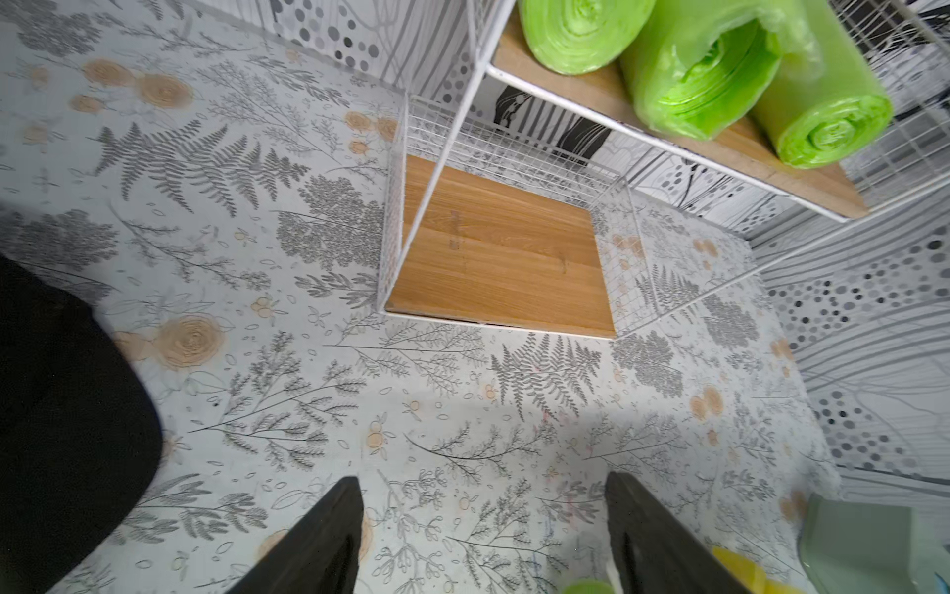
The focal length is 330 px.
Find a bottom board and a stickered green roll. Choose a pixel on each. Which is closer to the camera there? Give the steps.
Bottom board: at (502, 263), depth: about 39.3 cm
Stickered green roll: at (579, 33), depth: about 12.3 cm
Compare the depths: 12.3 < 39.3
Closer to the camera: stickered green roll
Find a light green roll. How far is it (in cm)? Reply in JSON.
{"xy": [717, 60], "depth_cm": 13.2}
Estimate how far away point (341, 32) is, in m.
0.419
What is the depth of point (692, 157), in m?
0.183
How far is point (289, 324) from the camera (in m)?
0.286
